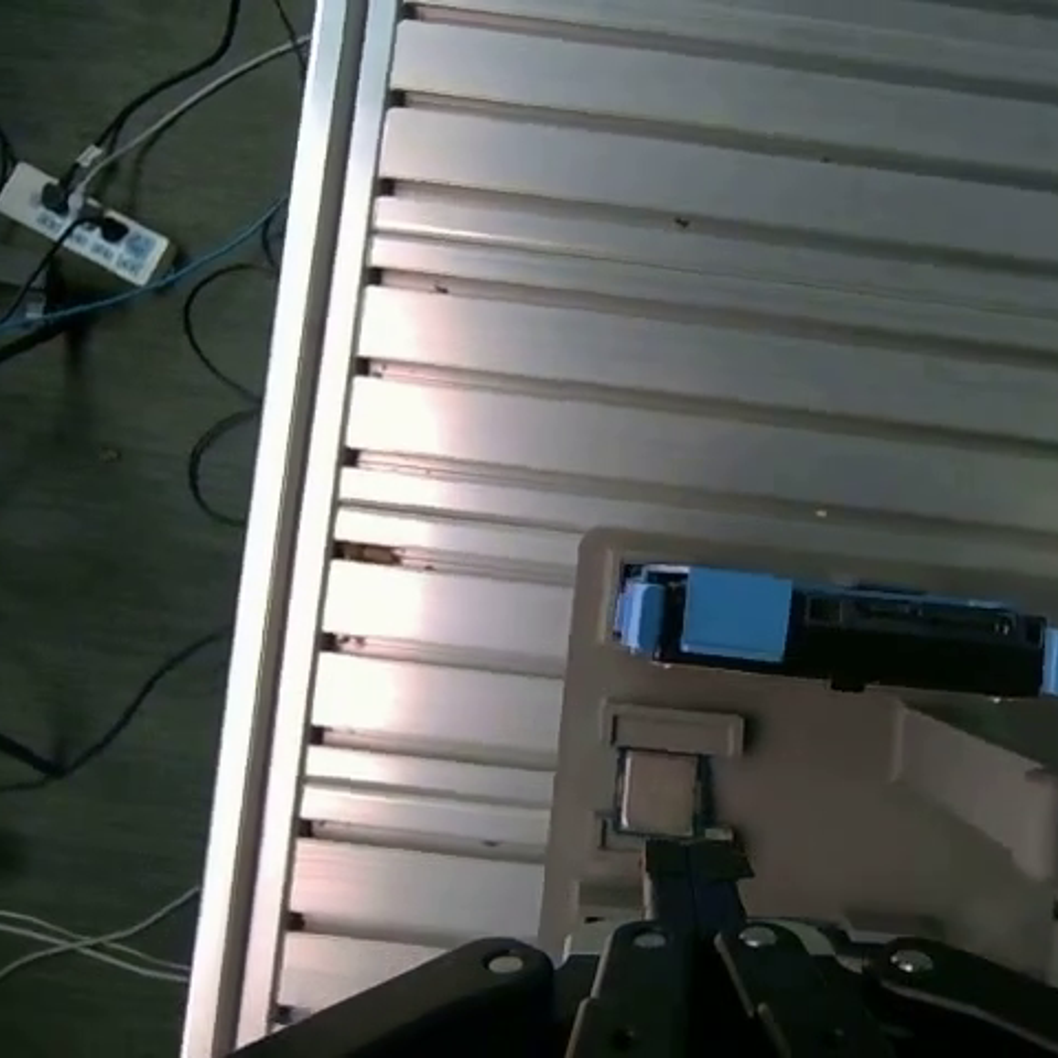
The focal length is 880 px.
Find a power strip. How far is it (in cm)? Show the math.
Location: (139, 252)
Edges: (6, 184), (162, 268)
Apparent size = sqrt((162 - 6)**2 + (268 - 184)**2) = 177 px
Real size ~ 23.8 cm
Distance from the camera = focal length * real size / apparent size = 880 * 23.8 / 177 = 118.3 cm
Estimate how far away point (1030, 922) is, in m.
0.37
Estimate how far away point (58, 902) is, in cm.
116.4
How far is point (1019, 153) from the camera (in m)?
0.38
